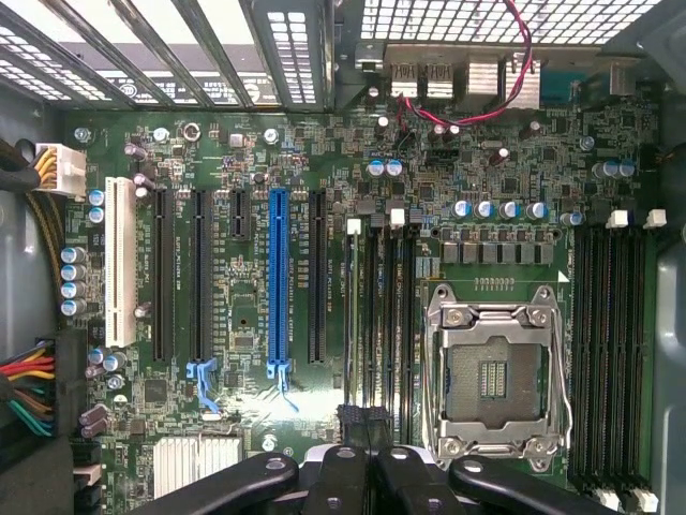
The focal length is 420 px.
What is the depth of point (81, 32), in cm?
14.7
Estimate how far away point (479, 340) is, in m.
0.223
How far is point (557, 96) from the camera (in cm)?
22.5
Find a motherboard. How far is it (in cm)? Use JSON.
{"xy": [289, 268], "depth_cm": 22.9}
